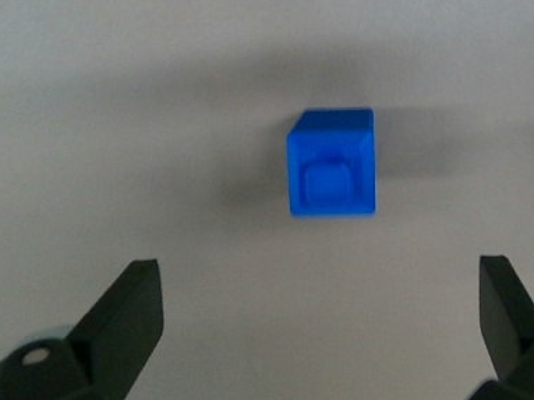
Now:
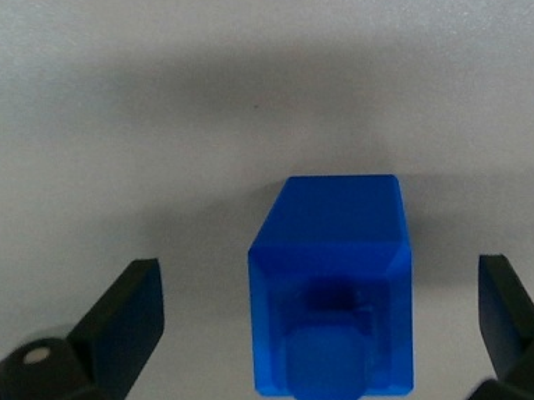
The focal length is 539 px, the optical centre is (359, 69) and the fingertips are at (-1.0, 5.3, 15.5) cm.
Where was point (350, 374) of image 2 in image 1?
[336, 192]
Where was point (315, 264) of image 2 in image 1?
[320, 141]
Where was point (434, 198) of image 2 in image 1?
[394, 122]
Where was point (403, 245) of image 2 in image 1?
[370, 133]
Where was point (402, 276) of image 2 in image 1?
[368, 149]
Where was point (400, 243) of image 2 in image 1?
[368, 132]
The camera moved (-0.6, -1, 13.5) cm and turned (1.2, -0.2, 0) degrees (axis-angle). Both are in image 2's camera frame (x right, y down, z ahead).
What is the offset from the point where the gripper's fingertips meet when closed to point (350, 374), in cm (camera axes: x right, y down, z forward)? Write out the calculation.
Match in image 1: (336, 192)
Lens distortion: small
Corrected for the turn = (336, 192) rotated by (-1.2, 0.2, 0) degrees = (338, 204)
Parallax in y = 204 - 374 = -170 px
Pixels from centre = 204 - 69 = 135 px
Depth = (focal length * move down - pixels from centre * move ahead) / parallax = (539 * (-1) - 135 * 13.5) / (-170) = (-539 - 1822.5) / (-170) = -2361.5 / (-170) = 13.9 cm
Right of the camera = (x - centre x) * depth / focal length = (350 - 359) * 13.9 / 539 = -0.2 cm
Down from the camera = (y - centre y) * depth / focal length = (374 - 69) * 13.9 / 539 = 7.9 cm
Offset = (right, down, depth) - fingertips = (-0.2, 7.9, 13.9) - (-1.0, 5.3, 15.5) = (0.8, 2.6, -1.6) cm
Is that point where the fingertips would close? no
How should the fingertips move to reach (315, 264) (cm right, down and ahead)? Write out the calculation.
Match in image 1: (320, 141)
Lens distortion: small
Corrected for the turn = (320, 141) rotated by (-1.2, 0.2, 0) degrees = (322, 153)
Parallax in y = 153 - 264 = -111 px
Pixels from centre = 153 - 69 = 84 px
Depth = (focal length * move down - pixels from centre * move ahead) / parallax = (539 * (-1) - 84 * 13.5) / (-111) = (-539 - 1134) / (-111) = -1673 / (-111) = 15.1 cm
Right of the camera = (x - centre x) * depth / focal length = (315 - 359) * 15.1 / 539 = -1.2 cm
Down from the camera = (y - centre y) * depth / focal length = (264 - 69) * 15.1 / 539 = 5.5 cm
Offset = (right, down, depth) - fingertips = (-1.2, 5.5, 15.1) - (-1.0, 5.3, 15.5) = (-0.2, 0.2, -0.4) cm
Is that point where the fingertips would close? yes
